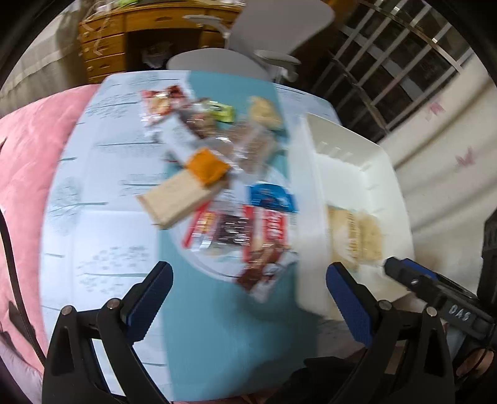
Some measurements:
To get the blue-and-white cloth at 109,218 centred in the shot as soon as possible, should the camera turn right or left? left
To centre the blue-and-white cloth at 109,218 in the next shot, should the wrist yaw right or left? left
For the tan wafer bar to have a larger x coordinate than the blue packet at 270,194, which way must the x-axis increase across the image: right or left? left
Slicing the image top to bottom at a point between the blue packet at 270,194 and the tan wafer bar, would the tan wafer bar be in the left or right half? left
